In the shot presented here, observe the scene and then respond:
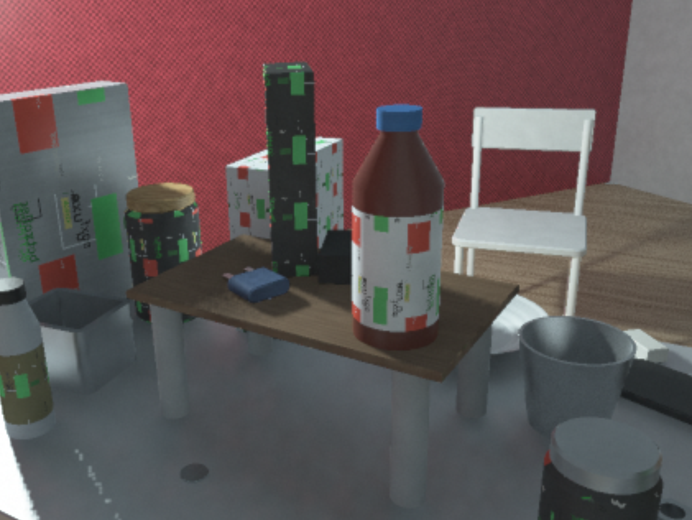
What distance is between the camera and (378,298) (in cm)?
50.6

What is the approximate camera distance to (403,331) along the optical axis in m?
0.512

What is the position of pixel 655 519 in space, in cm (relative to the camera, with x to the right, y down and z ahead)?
(18.2, 15.4, 45.6)

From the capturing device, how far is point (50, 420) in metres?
0.627

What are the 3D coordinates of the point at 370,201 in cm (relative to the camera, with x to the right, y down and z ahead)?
(1.5, -3.9, 48.5)

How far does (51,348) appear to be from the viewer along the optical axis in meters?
0.678

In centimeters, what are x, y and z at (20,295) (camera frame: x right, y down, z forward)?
(-27.4, 2.9, 58.3)

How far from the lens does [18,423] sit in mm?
608

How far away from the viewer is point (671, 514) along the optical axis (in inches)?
21.33

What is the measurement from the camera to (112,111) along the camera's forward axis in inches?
32.48

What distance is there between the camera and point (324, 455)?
604 mm

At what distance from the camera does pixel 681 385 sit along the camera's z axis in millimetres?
701
